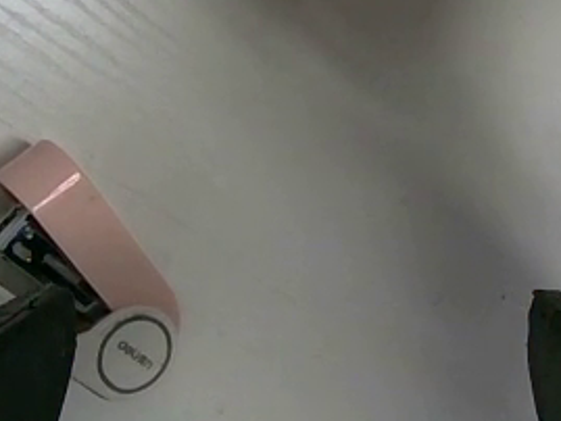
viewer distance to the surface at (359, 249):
29 centimeters
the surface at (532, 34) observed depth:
31 centimeters
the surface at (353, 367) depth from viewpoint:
30 centimeters
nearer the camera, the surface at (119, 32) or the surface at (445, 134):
the surface at (119, 32)
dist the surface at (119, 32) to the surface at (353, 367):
15 centimeters
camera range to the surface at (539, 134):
33 centimeters
